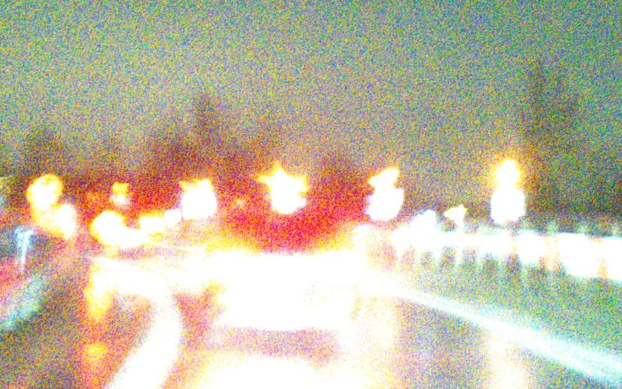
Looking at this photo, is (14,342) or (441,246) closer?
(14,342)

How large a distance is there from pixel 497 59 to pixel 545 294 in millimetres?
5276

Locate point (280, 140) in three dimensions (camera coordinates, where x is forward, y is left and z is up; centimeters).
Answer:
(3936, 109, 188)

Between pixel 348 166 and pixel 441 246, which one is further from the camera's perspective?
pixel 348 166

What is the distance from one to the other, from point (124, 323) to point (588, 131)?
45.4 feet

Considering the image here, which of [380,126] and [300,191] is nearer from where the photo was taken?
[380,126]

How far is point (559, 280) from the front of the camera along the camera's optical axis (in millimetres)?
20838

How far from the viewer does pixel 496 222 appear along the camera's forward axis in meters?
24.4

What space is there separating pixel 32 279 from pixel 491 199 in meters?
13.4

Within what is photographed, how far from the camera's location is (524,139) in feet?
79.4

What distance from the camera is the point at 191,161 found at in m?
46.4

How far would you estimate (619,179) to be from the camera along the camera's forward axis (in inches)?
659

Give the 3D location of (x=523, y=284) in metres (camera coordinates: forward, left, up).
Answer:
(24.06, -4.86, -1.97)

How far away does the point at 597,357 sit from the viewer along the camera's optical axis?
12.8 meters

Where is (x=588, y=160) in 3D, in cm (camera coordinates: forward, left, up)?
(2385, -632, 75)

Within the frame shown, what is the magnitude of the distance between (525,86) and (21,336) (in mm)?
14161

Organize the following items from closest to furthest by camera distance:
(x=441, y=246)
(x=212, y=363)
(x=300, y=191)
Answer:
(x=212, y=363)
(x=441, y=246)
(x=300, y=191)

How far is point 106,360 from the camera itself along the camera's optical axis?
12335 millimetres

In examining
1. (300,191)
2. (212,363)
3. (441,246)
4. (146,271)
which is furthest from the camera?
(300,191)

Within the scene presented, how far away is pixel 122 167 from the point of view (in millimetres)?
52956

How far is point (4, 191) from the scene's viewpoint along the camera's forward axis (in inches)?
2600

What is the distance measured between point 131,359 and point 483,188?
45.0 feet

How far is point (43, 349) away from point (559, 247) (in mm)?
11986
